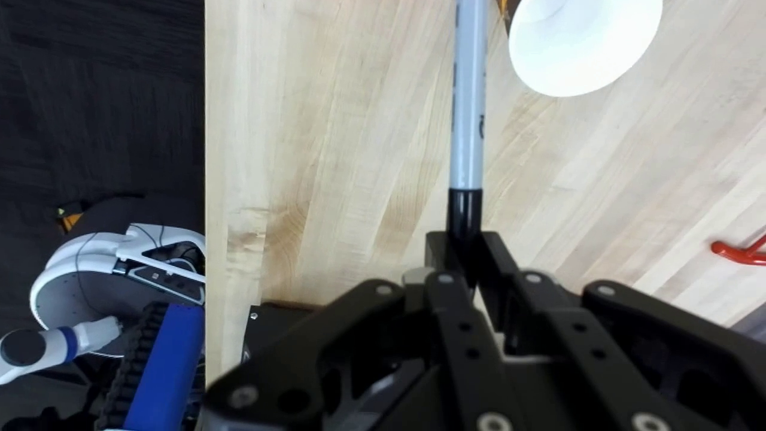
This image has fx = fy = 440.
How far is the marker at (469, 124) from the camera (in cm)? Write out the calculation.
Actual size: about 1.2 cm
Opposite edges: (451, 124), (483, 125)
Size in the image = sqrt((483 - 451)^2 + (125 - 124)^2) = 32 px
Depth = focal length * actual size / size in the image = 440 * 1.2 / 32 = 16.5 cm
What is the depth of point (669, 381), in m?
0.105
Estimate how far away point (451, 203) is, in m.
0.167
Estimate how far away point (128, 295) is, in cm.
143.8
